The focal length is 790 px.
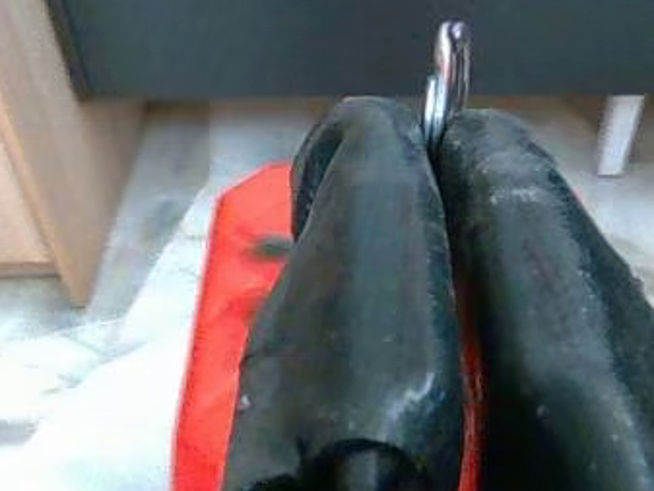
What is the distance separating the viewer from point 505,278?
62 millimetres

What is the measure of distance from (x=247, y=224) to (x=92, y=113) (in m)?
0.622

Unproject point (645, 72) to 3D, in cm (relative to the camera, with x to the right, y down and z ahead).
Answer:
(41.2, -22.5, 96.5)

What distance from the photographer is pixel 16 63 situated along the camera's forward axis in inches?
33.92

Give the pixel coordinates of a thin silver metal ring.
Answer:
(447,78)

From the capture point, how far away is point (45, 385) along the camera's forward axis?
989mm

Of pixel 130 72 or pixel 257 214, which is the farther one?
pixel 130 72

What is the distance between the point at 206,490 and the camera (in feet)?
1.385

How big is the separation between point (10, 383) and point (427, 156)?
1.007 meters

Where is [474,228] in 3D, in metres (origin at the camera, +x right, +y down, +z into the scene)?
(0.013, -0.002, 0.068)

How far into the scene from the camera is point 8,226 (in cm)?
96.1

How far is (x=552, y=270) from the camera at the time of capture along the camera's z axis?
0.061m

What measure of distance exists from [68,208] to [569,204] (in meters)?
0.995

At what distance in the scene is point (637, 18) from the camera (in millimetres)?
910

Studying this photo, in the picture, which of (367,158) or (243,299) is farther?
(243,299)

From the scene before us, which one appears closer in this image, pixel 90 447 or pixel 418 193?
pixel 418 193

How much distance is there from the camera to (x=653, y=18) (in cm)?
90.9

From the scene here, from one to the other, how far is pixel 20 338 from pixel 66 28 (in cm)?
39.7
